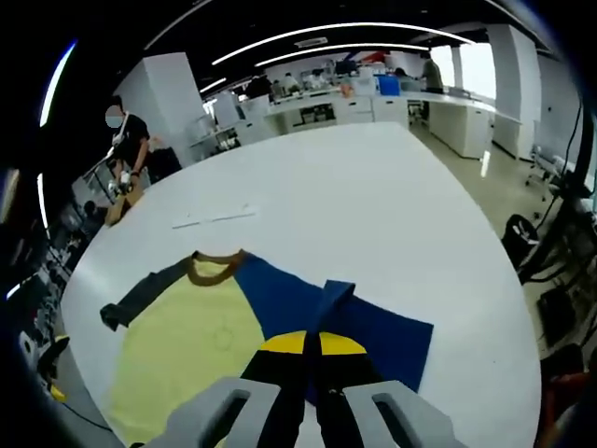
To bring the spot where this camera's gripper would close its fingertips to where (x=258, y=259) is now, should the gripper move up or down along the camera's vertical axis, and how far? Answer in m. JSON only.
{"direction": "up", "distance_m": 0.026}

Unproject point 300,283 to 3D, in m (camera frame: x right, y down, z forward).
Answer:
(-0.010, 0.057, 0.257)

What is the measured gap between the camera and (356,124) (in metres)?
0.74

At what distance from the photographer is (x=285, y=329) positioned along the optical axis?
0.21 meters

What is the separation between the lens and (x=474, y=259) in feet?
0.69

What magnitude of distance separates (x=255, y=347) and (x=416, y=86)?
13.252 ft

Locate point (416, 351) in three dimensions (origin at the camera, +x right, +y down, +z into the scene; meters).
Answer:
(0.110, 0.113, 0.156)

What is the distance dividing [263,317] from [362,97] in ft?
7.17

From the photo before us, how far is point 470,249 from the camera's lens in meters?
0.22

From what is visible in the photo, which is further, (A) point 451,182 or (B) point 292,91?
(B) point 292,91

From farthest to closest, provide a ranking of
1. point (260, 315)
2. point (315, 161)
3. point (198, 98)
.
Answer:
point (198, 98), point (315, 161), point (260, 315)

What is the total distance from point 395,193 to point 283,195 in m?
0.24

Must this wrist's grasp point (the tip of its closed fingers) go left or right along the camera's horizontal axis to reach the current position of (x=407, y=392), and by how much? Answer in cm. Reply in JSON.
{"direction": "right", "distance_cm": 2.4}

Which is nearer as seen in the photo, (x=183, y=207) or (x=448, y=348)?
(x=448, y=348)

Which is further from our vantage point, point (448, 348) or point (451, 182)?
point (451, 182)

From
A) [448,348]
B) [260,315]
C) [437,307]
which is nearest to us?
[448,348]

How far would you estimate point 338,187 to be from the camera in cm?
40.5

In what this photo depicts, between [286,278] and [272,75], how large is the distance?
262.37 inches

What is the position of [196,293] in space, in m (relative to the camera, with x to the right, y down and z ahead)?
(-0.185, 0.088, 0.281)

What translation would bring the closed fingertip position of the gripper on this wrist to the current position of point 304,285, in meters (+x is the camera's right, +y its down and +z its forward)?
(-0.017, 0.004, 0.127)

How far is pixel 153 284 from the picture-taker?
1.049 ft

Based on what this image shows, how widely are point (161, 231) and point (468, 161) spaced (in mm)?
2943

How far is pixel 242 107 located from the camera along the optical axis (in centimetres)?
184.9

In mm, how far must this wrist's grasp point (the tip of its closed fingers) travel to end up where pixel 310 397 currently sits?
101

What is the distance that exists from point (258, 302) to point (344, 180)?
0.31m

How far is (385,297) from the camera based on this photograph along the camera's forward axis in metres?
0.22

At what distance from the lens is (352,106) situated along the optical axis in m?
1.69
